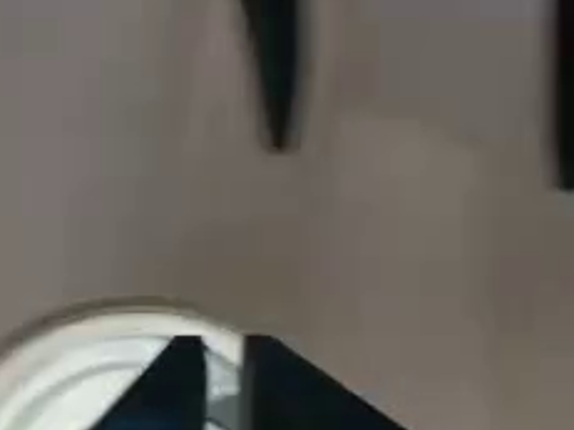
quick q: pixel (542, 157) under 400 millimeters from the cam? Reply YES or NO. YES.
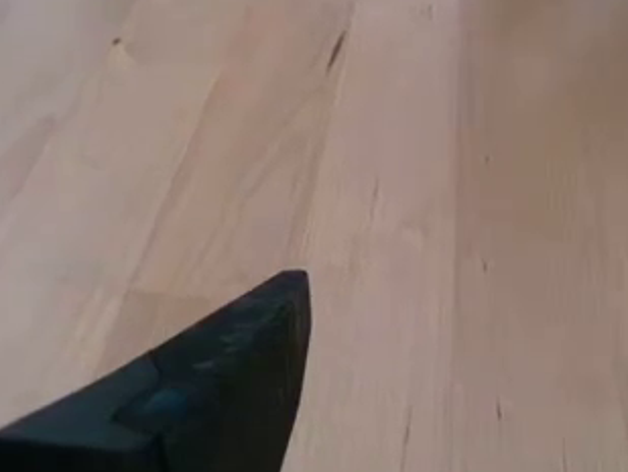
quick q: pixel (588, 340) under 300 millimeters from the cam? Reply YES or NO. YES.
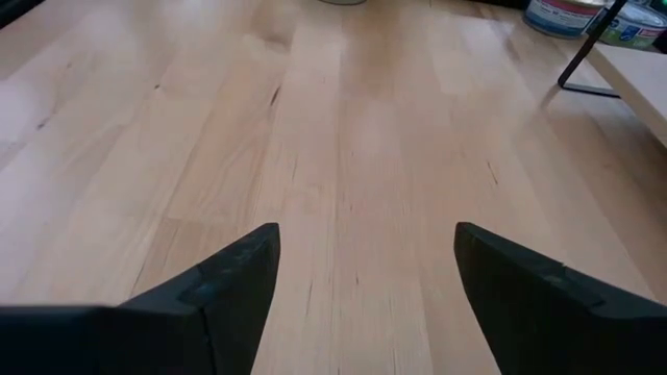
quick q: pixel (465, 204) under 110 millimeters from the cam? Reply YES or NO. NO.
